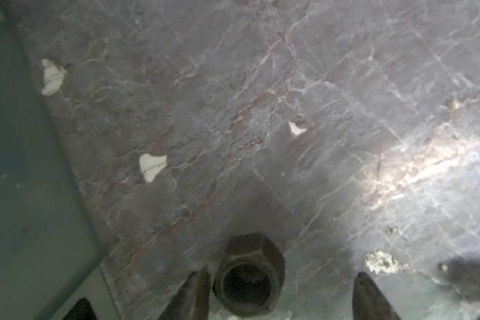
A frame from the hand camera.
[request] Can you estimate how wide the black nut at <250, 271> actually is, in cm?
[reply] 2.0 cm
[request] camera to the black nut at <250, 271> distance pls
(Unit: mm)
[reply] 96 mm
